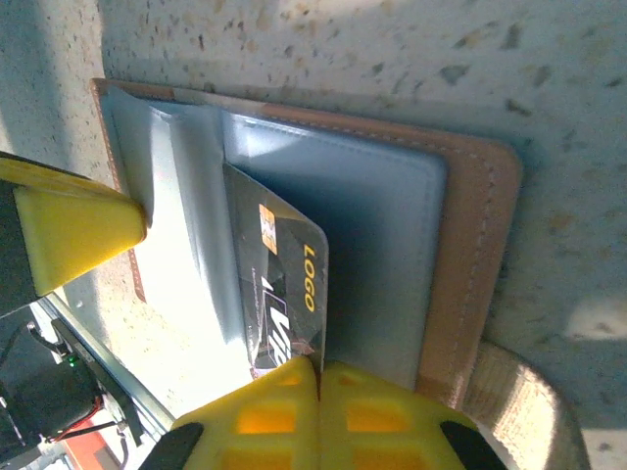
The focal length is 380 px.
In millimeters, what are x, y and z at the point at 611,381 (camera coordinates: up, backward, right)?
(-24, -65, 51)

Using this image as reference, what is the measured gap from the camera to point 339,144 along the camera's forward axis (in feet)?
0.252

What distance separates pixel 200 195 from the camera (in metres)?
0.112

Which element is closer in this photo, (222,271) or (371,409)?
(371,409)

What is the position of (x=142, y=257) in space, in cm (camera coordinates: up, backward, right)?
(-0.8, -16.1, -7.2)

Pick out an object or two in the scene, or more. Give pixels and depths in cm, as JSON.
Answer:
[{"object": "card holder", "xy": [470, 245], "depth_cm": 6.9}, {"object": "dark credit card", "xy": [285, 279], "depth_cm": 9.5}]

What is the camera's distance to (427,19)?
6.3 centimetres

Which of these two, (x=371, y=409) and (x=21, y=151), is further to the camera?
(x=21, y=151)

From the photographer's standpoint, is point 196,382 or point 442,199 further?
point 196,382

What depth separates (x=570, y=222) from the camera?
6.0 centimetres

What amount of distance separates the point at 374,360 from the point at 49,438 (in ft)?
1.416

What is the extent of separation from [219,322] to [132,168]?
0.212 ft

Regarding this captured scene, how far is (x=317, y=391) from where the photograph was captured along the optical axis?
0.075m

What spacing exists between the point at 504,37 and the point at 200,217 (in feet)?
0.291

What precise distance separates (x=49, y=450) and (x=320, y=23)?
18.89 inches

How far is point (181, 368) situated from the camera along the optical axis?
0.220m

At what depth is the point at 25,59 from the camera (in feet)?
0.668

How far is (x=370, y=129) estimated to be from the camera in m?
0.075
